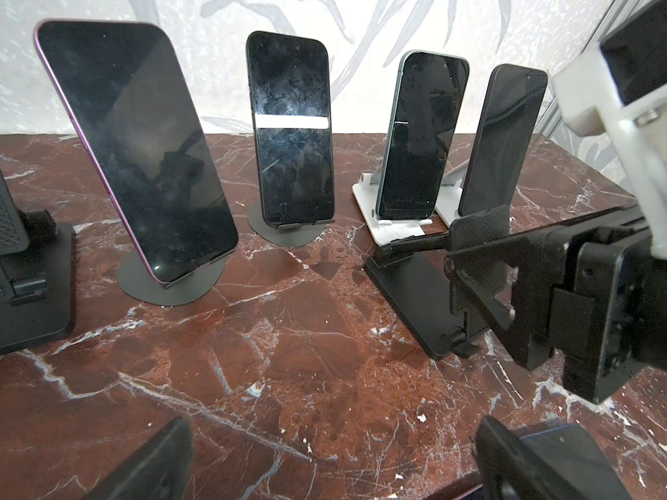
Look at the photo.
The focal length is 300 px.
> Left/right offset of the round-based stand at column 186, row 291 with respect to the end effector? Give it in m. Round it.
Looks like 0.13 m to the left.
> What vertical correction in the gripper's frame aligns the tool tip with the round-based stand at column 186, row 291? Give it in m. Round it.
You'd move 0.04 m down.
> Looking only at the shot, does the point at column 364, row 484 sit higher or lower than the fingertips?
In the shot, the point at column 364, row 484 appears lower than the fingertips.
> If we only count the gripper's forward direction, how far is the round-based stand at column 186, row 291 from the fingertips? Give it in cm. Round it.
Around 15 cm to go.
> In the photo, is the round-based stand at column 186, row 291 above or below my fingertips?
The round-based stand at column 186, row 291 appears above the fingertips in the photo.
